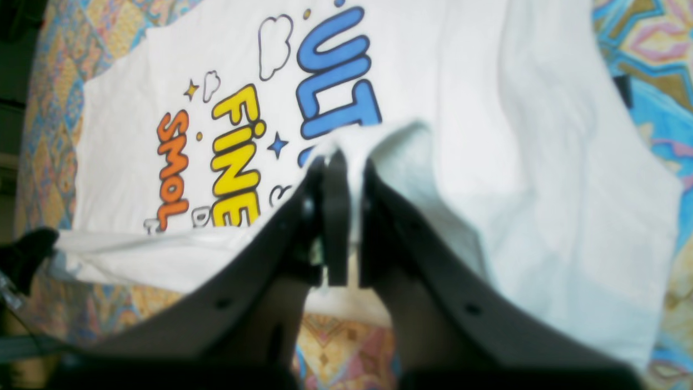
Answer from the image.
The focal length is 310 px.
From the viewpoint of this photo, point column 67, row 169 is 532 millimetres away.
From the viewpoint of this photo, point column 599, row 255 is 136 millimetres away.
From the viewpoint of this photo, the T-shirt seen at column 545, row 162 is 148 millimetres away.
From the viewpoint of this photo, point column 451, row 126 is 175 millimetres away.
